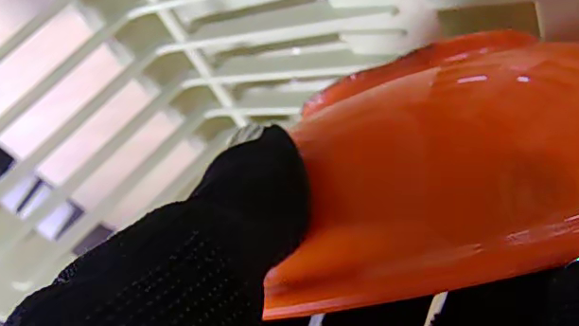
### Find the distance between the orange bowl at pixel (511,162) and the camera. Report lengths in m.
0.093m

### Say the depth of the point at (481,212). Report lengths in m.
0.092m

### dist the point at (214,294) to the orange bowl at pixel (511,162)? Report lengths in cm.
5.8cm

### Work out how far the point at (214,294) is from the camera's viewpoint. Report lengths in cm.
7.3cm

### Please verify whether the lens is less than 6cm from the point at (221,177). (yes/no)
No

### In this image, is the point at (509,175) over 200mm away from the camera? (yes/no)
No

